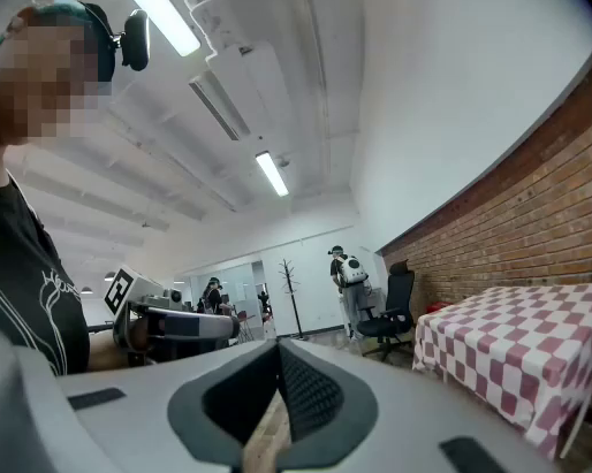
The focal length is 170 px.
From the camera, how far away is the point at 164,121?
1830mm

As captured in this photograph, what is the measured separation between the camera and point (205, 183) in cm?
317.0

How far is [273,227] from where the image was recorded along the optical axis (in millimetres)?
4209

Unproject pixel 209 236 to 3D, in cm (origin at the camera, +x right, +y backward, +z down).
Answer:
(-240.5, -447.5, -3.4)

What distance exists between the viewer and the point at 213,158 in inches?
108.60

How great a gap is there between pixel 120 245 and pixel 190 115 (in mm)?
5846

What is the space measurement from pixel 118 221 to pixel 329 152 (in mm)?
5407

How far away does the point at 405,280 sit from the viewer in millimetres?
1866

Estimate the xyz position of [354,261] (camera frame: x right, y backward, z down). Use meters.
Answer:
(0.959, -2.787, 0.404)

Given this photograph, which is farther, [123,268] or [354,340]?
[354,340]

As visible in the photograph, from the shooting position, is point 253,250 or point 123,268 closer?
point 123,268

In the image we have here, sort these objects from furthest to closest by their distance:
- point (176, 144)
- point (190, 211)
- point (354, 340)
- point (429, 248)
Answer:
point (190, 211)
point (354, 340)
point (176, 144)
point (429, 248)

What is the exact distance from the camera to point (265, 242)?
4159 millimetres

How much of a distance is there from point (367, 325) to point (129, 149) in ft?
13.965

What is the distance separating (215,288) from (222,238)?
144.3cm

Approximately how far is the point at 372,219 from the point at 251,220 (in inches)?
110.94

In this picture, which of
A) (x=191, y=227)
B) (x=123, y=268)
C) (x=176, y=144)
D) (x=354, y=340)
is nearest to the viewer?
(x=123, y=268)

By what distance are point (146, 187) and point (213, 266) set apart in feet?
8.492

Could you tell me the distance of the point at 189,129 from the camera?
2.102m

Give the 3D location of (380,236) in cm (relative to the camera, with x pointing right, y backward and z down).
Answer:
(148.9, -294.7, -1.9)

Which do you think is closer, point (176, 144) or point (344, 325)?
point (176, 144)

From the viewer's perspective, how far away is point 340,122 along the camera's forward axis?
239.6 cm

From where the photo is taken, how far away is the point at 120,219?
326.7 centimetres
